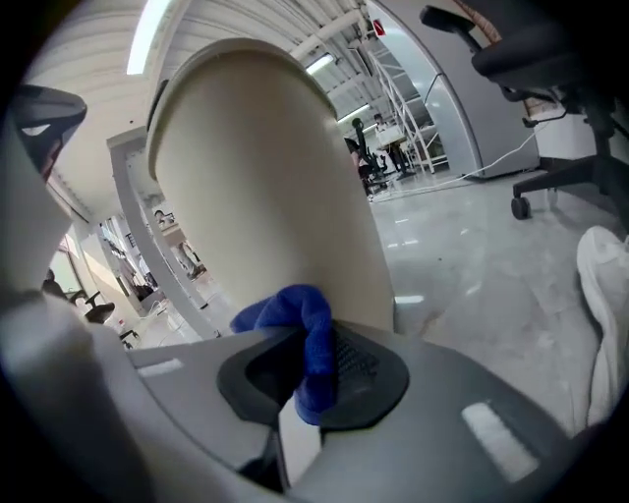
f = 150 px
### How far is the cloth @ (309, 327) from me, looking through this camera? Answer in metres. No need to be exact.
0.09 metres from the camera.

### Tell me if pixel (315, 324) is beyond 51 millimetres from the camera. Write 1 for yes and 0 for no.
1

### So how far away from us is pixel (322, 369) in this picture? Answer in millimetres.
The depth is 80 millimetres.

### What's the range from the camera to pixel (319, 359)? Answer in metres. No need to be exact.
I'd say 0.08 metres.

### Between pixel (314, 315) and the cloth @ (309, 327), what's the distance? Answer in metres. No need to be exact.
approx 0.01 metres

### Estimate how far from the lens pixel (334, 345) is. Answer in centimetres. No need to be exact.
9 centimetres, roughly.

